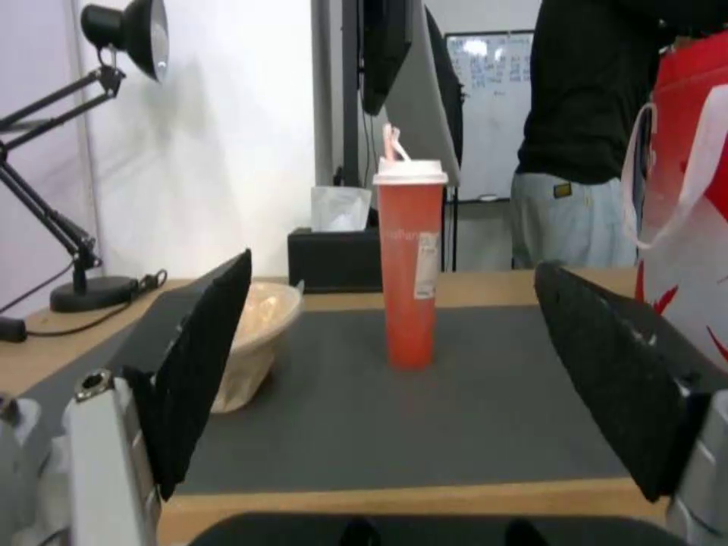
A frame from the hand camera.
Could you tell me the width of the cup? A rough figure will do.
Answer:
The cup: about 7 centimetres.
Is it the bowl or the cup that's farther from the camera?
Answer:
That would be the cup.
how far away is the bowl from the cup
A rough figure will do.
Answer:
Close to 18 centimetres.
